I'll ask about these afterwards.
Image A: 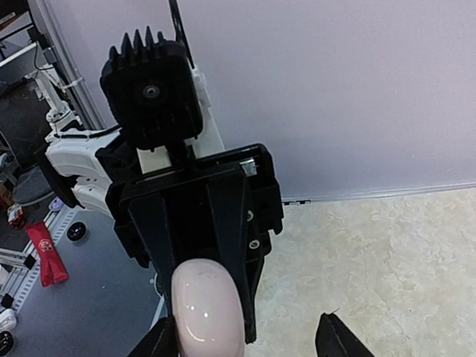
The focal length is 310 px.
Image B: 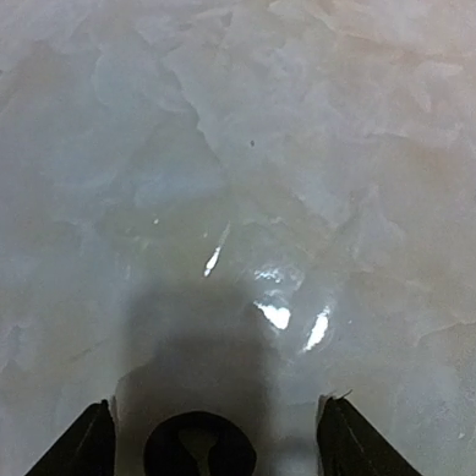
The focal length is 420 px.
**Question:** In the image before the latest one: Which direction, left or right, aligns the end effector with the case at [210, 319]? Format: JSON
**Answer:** {"answer": "left"}

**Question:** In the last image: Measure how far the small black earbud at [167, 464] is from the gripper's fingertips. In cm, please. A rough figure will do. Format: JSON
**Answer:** {"answer_cm": 2}

